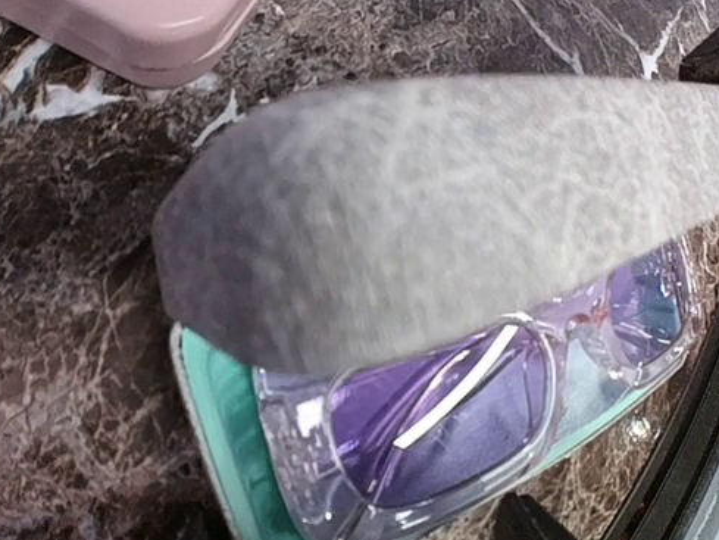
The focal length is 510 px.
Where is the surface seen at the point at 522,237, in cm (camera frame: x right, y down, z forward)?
(1.1, -0.2, 3.2)

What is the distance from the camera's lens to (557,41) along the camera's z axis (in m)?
0.173

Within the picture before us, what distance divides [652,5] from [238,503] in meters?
0.302

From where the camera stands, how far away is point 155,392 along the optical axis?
9.6 cm

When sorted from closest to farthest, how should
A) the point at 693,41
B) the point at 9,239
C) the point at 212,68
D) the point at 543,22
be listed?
the point at 9,239, the point at 212,68, the point at 543,22, the point at 693,41

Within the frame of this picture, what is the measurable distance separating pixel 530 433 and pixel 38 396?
10.3 centimetres

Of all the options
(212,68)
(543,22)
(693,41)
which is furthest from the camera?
(693,41)

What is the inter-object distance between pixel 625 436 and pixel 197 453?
146 millimetres

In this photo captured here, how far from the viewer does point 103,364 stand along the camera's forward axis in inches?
3.64

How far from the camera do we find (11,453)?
0.265ft

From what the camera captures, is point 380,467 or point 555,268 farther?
point 380,467

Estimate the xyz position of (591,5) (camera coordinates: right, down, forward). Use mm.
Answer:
(106, -119, 191)

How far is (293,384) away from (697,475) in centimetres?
20.6

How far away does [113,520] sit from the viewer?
0.088m

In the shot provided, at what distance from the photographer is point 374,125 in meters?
0.028

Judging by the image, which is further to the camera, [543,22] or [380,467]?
[543,22]

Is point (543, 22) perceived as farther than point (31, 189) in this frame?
Yes

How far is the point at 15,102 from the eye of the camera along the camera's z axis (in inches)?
3.51

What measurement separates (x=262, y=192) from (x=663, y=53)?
10.85 inches

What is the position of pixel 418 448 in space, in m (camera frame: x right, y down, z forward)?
(0.012, 0.035, 0.095)

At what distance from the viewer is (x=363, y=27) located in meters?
0.132

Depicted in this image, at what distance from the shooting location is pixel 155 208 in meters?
0.102

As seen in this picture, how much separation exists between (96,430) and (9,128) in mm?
67
